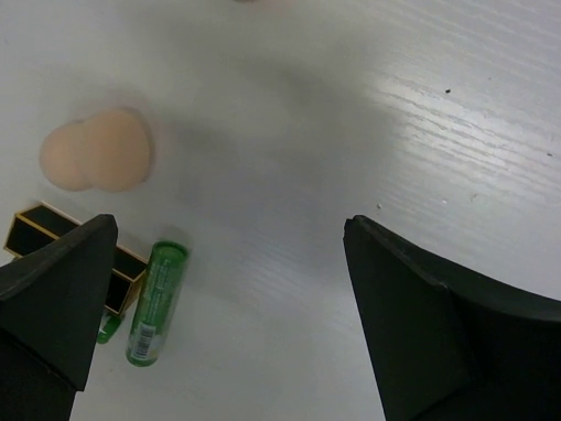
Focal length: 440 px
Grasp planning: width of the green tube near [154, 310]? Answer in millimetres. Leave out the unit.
19
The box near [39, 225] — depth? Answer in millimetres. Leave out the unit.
225
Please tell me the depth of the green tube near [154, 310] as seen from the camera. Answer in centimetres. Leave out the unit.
22
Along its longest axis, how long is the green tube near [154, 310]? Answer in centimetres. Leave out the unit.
7
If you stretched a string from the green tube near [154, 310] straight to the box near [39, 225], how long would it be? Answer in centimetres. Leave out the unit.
7
